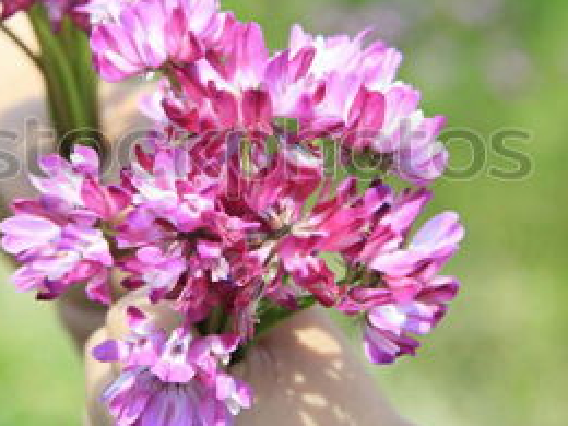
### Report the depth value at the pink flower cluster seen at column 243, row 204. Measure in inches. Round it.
20 in or so.

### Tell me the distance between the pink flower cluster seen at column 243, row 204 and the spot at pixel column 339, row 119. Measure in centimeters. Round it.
My estimate is 3 cm.

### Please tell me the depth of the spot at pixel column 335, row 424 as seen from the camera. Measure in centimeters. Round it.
Roughly 58 cm.

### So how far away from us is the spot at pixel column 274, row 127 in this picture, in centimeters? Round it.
About 51 cm from the camera.

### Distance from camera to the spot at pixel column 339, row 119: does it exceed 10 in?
Yes.

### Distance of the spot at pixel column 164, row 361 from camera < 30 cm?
No.

